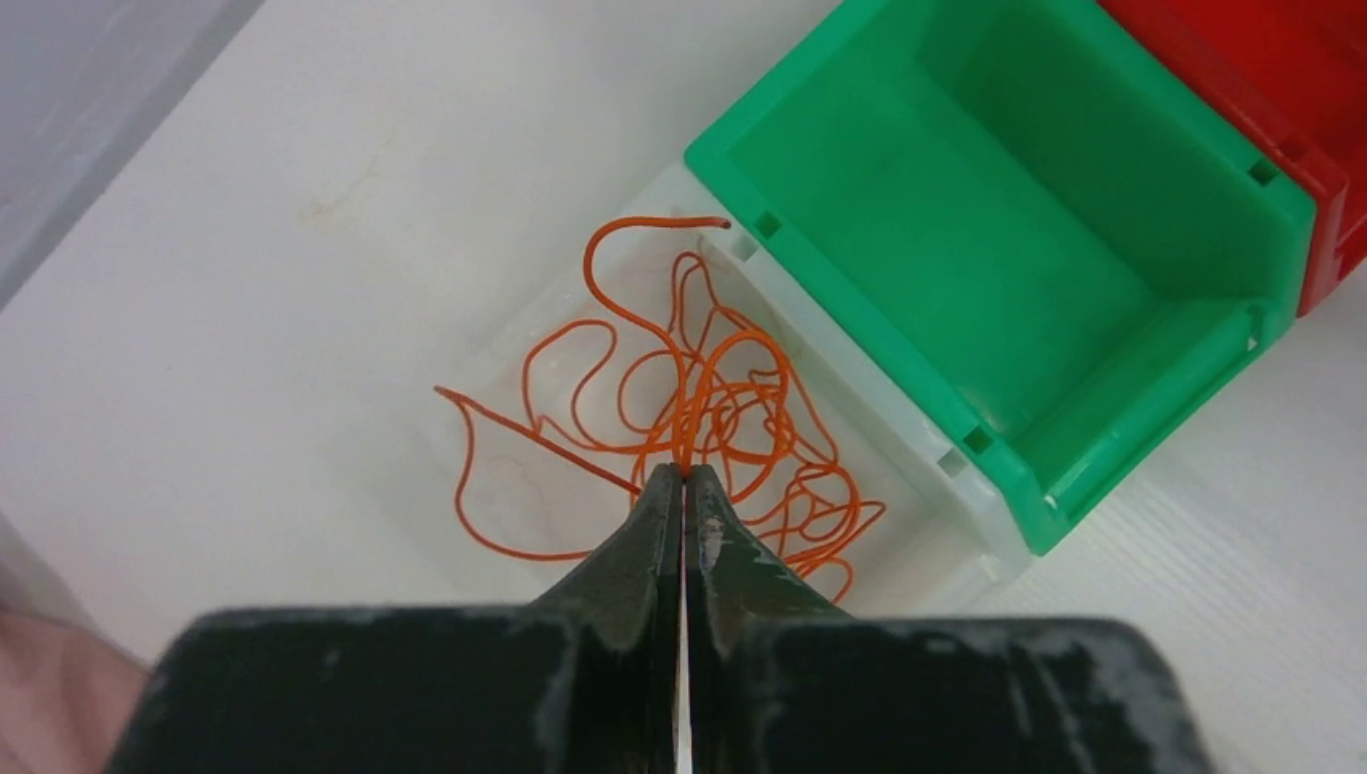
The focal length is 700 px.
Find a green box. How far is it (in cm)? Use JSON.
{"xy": [1042, 233], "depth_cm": 27.7}
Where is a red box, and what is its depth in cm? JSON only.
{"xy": [1264, 55], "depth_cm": 27.2}
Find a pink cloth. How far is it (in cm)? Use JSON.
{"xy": [68, 678], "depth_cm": 28.9}
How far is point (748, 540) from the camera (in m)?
0.10
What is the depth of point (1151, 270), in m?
0.26
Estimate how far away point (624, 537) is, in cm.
10.0
